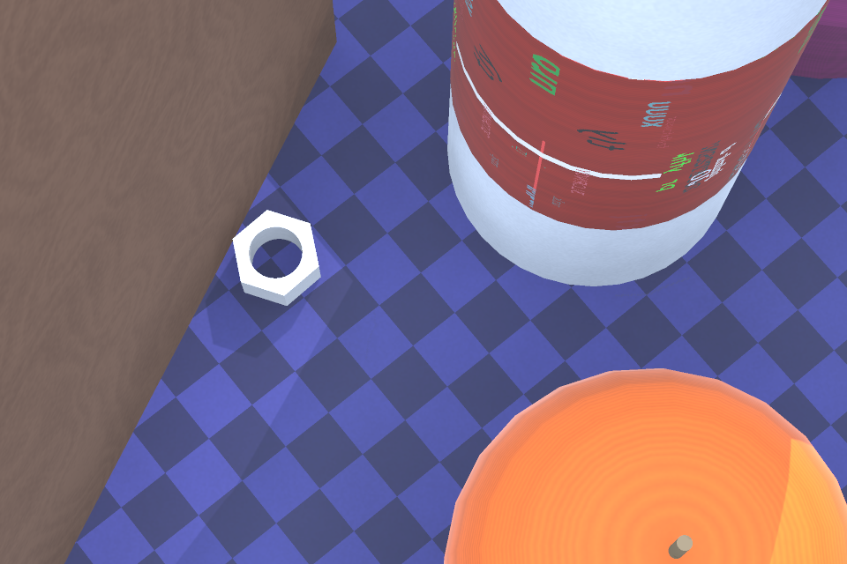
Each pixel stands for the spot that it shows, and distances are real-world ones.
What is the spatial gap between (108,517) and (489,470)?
0.089m

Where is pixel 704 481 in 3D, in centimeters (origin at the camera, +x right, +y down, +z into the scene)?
(4.6, 3.3, 30.7)

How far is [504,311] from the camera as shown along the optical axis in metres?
0.384

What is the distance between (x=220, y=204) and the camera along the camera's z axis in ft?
1.191

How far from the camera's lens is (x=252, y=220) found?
1.275 feet

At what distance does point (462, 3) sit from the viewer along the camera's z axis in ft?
0.990

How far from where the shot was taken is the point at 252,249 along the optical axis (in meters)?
0.383

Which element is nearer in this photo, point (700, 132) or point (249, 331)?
point (700, 132)

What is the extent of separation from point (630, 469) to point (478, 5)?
0.263 feet

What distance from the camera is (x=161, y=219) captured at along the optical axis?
327 millimetres

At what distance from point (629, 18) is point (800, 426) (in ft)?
0.483

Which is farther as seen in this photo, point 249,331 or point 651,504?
point 249,331

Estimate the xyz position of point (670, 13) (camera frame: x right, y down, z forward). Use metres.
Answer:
(0.033, -0.036, 0.251)

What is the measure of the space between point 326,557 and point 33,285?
11.6 centimetres

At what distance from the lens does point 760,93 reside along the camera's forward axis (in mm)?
296

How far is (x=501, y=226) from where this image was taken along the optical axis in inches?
14.56

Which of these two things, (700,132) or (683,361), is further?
(683,361)
